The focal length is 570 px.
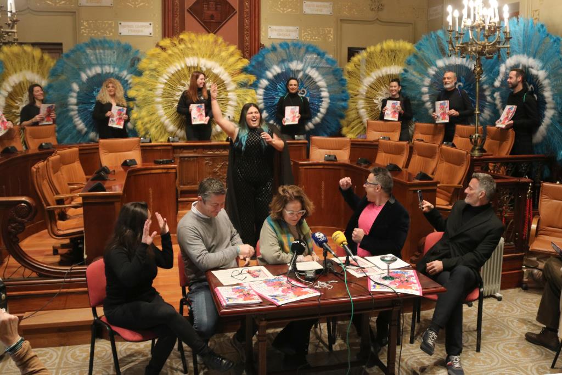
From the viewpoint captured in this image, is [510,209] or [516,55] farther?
[516,55]

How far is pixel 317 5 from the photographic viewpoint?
10.2 m

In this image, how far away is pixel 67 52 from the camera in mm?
8484

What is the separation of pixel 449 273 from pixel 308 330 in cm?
105

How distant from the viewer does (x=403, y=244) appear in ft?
13.0

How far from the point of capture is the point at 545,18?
7398 mm

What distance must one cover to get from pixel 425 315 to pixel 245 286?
6.44 feet

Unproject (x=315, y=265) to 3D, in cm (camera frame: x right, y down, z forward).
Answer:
(21, 47, 344)

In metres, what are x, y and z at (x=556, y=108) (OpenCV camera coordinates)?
(3.03, -0.87, 6.21)

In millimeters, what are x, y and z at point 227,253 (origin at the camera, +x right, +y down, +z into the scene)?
(-337, 415, 3559)

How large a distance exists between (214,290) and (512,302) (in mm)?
2866

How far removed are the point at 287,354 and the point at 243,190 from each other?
63.8 inches

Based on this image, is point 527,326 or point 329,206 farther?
point 329,206

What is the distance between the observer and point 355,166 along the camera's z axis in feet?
20.0

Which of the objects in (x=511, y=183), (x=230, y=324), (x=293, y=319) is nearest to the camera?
(x=293, y=319)

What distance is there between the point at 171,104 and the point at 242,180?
3.73 meters

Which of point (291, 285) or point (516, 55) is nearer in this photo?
point (291, 285)

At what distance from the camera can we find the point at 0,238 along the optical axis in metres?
5.39

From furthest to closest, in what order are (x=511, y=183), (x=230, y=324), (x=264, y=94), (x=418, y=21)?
1. (x=418, y=21)
2. (x=264, y=94)
3. (x=511, y=183)
4. (x=230, y=324)

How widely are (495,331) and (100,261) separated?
2.89 m

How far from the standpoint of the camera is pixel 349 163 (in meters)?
6.29

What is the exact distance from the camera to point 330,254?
4.77 meters

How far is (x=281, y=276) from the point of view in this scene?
3.31 meters
